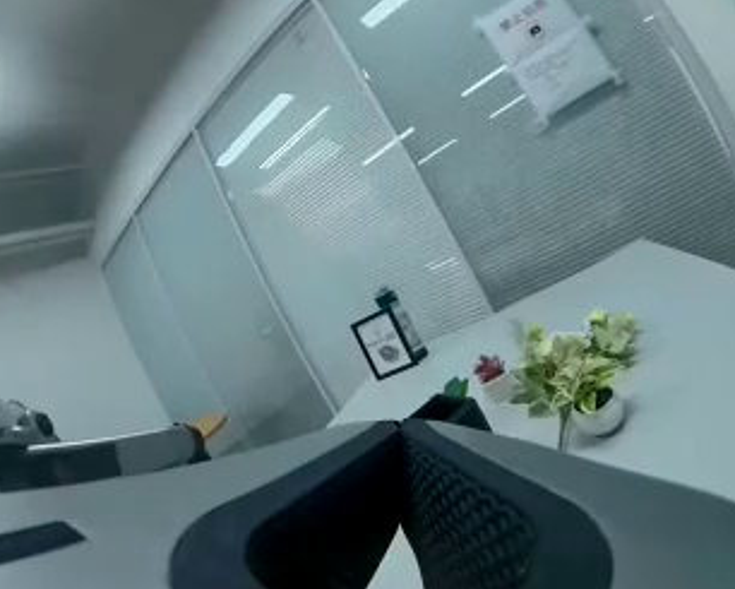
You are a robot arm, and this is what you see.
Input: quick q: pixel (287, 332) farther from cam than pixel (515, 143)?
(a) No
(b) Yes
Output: (b) Yes
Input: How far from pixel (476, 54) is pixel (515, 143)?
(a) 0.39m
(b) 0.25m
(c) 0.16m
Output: (a) 0.39m
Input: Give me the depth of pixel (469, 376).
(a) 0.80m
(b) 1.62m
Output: (a) 0.80m
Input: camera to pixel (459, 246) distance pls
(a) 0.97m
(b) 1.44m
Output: (b) 1.44m
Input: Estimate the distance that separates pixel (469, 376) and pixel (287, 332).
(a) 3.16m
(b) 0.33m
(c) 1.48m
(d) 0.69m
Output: (c) 1.48m
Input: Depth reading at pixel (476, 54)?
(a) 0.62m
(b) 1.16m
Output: (b) 1.16m
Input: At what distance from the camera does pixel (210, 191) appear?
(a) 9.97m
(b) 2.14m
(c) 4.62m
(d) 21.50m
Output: (b) 2.14m
